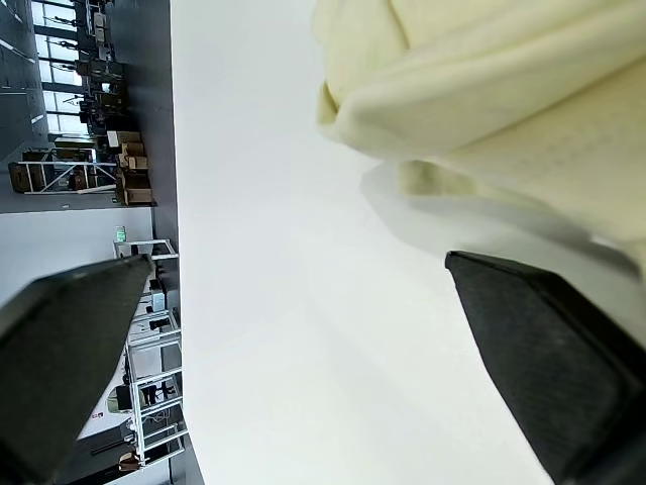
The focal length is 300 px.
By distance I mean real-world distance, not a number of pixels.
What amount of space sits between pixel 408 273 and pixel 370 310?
0.100 feet

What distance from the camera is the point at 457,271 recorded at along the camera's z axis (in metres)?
0.083

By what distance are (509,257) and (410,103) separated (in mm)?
53

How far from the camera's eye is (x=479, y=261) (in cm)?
7.8

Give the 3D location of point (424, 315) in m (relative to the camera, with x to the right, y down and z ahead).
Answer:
(0.040, 0.023, 0.117)

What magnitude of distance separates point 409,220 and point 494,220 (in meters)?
0.033

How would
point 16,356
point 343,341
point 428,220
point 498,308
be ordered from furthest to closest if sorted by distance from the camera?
1. point 343,341
2. point 428,220
3. point 498,308
4. point 16,356

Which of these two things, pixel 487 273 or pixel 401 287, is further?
pixel 401 287

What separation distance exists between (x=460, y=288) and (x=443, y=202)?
0.115ft

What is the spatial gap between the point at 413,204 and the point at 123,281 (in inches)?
3.85

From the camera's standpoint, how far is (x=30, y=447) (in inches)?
2.08

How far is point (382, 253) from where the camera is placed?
0.430 ft

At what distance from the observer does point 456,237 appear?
0.339ft

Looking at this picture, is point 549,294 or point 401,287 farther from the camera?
point 401,287

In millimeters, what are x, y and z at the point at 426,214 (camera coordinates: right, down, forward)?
(39, -15, 113)

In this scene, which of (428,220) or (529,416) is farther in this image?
(428,220)

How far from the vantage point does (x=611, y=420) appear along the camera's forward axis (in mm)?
45

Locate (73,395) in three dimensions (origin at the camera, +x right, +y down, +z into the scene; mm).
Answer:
(-53, 30, 65)

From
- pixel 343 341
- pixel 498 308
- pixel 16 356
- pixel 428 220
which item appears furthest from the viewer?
pixel 343 341

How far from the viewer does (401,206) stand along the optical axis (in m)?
0.121

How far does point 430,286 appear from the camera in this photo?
4.45 inches

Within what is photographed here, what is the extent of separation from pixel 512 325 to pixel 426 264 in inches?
1.86

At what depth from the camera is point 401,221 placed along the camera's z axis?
12.0 cm
